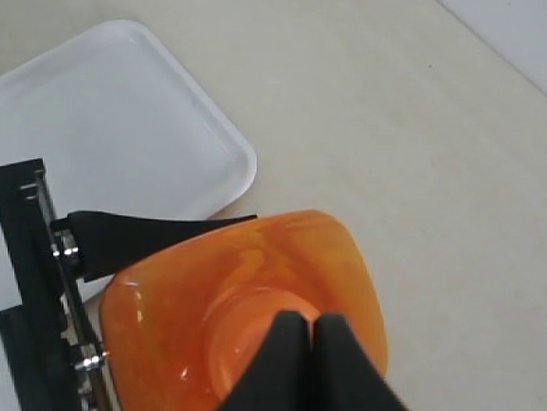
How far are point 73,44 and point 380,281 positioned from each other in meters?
0.282

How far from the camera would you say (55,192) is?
0.426 meters

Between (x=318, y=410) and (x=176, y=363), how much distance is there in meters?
0.090

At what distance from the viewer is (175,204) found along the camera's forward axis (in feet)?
1.372

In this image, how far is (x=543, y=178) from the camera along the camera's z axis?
1.346 ft

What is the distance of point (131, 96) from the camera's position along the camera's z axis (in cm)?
45.5

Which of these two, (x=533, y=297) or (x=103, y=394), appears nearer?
(x=103, y=394)

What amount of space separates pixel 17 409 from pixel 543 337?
307 millimetres

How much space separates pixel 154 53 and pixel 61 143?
0.304 feet

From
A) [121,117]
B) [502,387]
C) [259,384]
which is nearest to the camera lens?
[259,384]

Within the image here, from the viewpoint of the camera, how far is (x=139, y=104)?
1.483ft

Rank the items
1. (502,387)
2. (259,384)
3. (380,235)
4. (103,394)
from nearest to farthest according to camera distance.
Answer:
(259,384)
(103,394)
(502,387)
(380,235)

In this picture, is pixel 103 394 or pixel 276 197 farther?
pixel 276 197

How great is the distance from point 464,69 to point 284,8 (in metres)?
0.142

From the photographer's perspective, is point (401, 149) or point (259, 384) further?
point (401, 149)

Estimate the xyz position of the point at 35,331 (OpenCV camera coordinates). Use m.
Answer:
(-0.072, 0.038, 0.201)

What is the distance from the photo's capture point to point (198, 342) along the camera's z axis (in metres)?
0.172

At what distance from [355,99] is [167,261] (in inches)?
11.31

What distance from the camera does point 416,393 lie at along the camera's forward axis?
1.182 feet

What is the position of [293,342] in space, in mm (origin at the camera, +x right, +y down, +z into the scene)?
(3, 22, 103)

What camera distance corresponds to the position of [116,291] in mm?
192

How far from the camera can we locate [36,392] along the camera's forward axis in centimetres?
19.5

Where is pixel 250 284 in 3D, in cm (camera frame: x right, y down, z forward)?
(-0.6, 2.1, 17.2)
